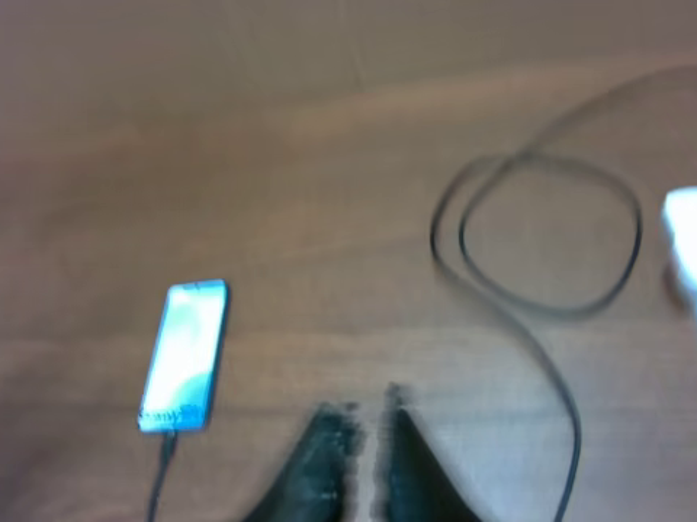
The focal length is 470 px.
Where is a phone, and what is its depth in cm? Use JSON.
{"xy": [188, 350], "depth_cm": 49.3}
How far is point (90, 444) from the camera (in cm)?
47.0
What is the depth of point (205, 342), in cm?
49.2
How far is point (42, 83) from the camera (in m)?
0.713
